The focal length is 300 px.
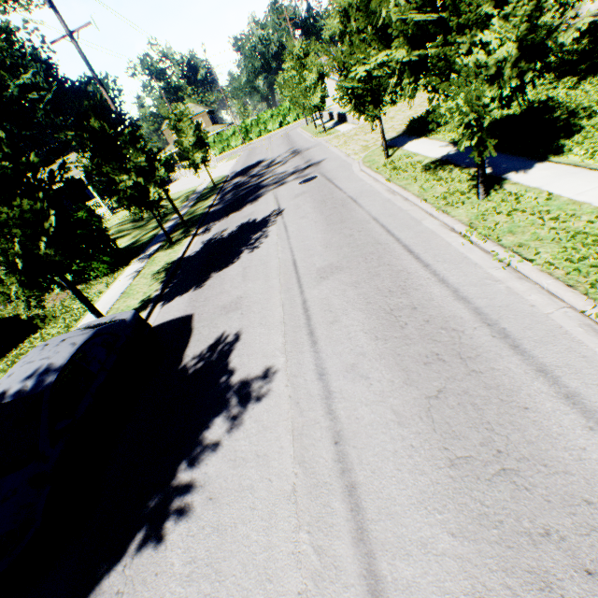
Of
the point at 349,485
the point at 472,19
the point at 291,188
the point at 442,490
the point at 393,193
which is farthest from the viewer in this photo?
the point at 291,188

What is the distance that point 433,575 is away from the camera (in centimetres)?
266

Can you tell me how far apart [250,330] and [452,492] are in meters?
4.69

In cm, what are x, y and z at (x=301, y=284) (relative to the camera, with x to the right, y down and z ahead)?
(6, -36, 753)

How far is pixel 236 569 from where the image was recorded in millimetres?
3213

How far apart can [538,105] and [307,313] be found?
12.3 metres

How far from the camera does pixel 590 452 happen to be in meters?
2.94

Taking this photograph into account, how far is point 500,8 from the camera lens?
5.16 meters

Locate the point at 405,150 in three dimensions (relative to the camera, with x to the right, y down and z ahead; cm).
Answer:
(479, -664, 1340)

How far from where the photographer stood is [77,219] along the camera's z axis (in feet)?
44.7

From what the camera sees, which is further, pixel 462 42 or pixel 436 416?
pixel 462 42

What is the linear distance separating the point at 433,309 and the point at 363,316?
48.6 inches

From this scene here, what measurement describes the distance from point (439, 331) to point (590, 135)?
8082 millimetres

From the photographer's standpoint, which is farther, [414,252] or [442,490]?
[414,252]

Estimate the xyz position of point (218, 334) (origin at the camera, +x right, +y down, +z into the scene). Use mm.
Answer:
(-1913, 829, 7078)

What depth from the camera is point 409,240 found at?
24.2 ft

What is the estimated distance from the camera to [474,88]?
5141 mm

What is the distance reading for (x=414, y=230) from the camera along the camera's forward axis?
770cm

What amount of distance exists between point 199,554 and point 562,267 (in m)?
6.51

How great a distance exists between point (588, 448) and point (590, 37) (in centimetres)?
1970

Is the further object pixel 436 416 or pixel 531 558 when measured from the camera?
pixel 436 416

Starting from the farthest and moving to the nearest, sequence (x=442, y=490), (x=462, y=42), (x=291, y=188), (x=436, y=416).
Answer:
1. (x=291, y=188)
2. (x=462, y=42)
3. (x=436, y=416)
4. (x=442, y=490)

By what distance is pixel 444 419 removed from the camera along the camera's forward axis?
3689 mm
